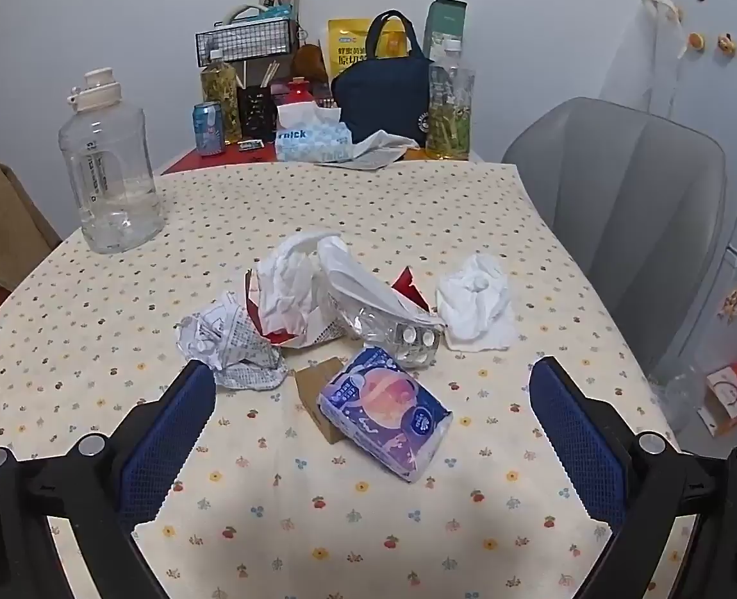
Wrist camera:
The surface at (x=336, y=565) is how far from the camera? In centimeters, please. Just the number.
17.1
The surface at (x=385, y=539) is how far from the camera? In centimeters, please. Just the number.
18.4
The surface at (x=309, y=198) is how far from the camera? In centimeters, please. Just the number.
54.7
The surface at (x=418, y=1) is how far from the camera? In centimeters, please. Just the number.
83.9
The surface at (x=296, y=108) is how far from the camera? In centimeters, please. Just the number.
64.0
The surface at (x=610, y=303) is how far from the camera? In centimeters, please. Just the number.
63.8
